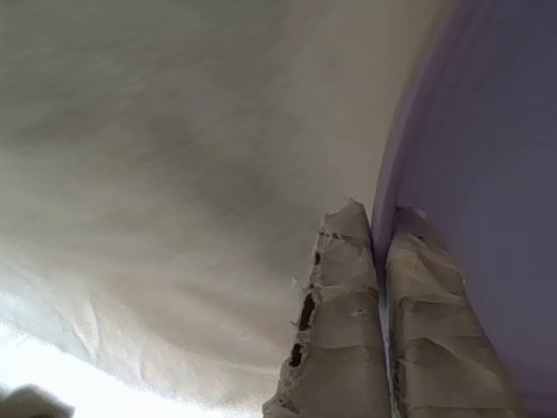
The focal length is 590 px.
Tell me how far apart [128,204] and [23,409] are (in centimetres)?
55.9

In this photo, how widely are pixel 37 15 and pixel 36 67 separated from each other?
0.033 feet

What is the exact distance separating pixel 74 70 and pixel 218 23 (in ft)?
0.101

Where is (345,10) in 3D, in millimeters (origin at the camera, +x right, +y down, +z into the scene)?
(15, -42, 130)

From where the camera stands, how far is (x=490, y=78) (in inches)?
5.99

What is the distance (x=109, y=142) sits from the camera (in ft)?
0.447

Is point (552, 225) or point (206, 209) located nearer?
point (206, 209)

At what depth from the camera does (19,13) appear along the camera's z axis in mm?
118

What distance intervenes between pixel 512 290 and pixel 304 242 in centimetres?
7.3

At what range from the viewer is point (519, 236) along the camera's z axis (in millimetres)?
176

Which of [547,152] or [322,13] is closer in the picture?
[322,13]

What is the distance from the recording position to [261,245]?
15.6cm

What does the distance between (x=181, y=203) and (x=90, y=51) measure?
40 mm

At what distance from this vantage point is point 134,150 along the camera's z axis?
138 mm

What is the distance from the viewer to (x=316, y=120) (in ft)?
0.459

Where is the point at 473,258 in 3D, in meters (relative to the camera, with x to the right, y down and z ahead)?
(0.058, 0.015, 0.171)

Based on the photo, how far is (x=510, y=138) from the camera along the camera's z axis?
162 millimetres

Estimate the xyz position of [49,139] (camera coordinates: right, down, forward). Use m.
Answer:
(-0.049, -0.014, 0.133)

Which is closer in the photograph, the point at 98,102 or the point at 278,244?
the point at 98,102

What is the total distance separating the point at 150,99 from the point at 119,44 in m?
0.013

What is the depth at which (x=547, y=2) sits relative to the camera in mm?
147
